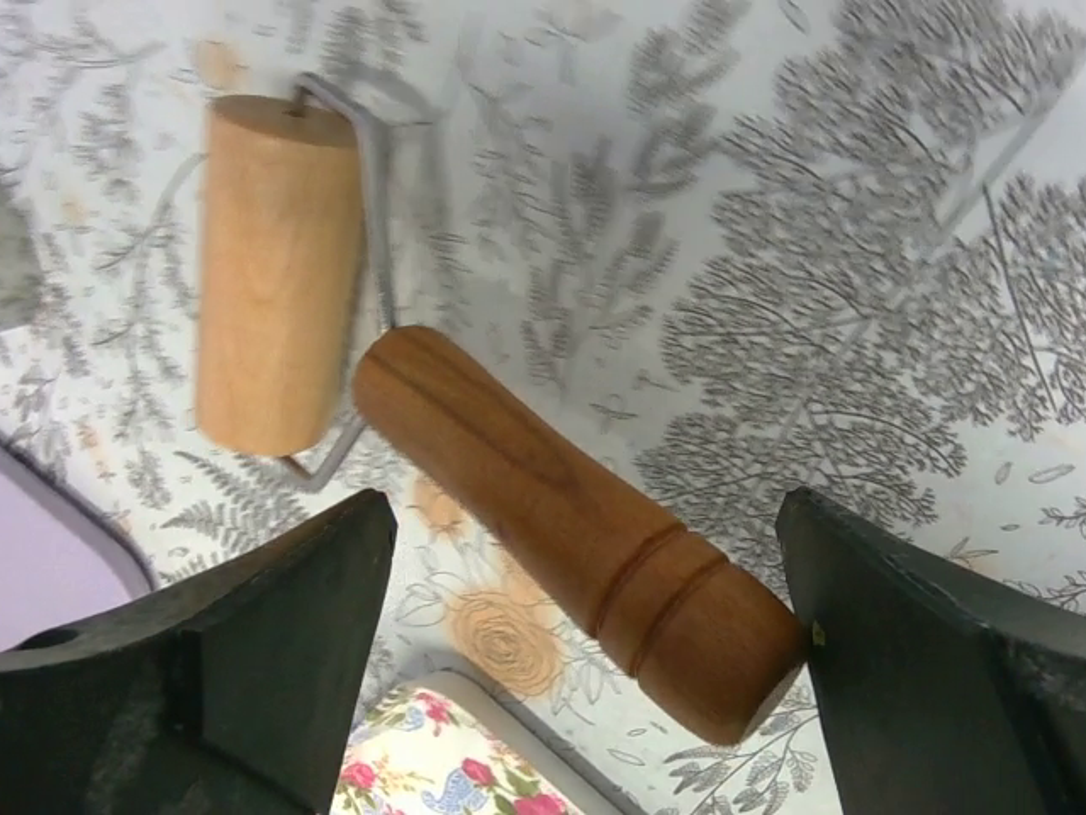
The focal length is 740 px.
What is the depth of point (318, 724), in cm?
11.0
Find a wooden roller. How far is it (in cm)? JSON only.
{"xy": [694, 629], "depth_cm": 12.2}
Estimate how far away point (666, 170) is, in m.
0.18
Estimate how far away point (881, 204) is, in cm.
16.0
